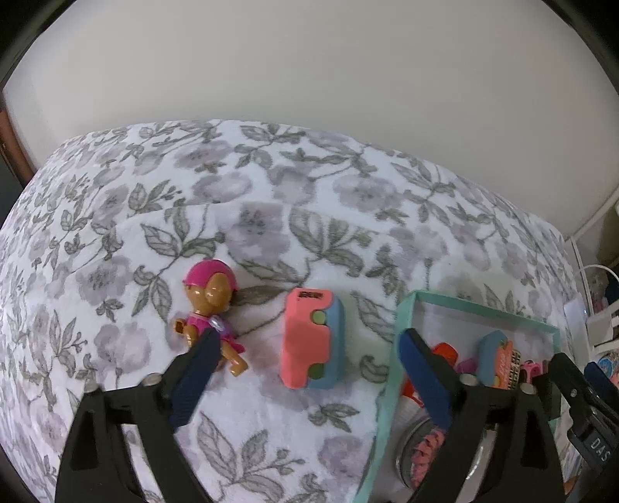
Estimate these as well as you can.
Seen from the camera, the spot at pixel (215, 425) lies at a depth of 13.1 cm.
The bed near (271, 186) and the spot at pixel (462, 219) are 22.7 cm apart.
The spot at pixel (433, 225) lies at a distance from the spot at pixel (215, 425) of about 27.1 cm.
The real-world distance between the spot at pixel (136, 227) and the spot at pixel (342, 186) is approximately 22.1 cm.
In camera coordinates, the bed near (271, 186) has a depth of 23.4 cm.
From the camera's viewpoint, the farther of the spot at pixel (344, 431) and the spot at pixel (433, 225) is the spot at pixel (433, 225).
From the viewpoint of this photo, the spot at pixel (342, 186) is 24.1 cm away.
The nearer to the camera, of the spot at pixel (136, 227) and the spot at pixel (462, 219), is the spot at pixel (136, 227).
